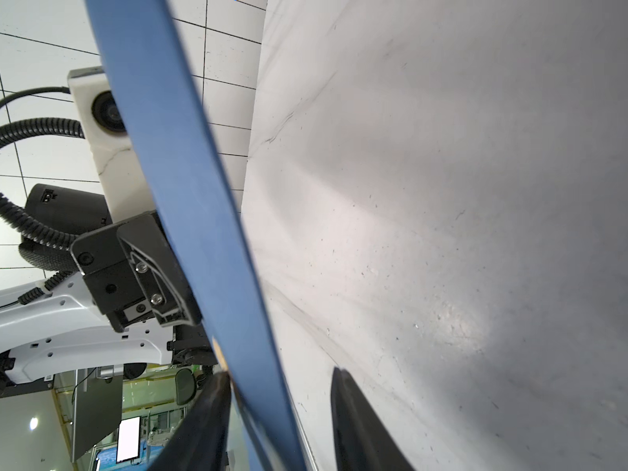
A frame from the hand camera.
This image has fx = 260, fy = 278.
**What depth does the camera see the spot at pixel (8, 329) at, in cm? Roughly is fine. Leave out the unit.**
24

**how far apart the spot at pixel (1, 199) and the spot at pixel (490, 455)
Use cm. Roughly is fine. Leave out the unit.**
29

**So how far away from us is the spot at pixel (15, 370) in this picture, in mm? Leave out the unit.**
276

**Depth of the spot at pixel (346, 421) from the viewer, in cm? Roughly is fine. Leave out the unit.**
8

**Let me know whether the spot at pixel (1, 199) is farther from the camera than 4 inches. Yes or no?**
yes

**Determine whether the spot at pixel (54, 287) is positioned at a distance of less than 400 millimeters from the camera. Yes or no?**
yes

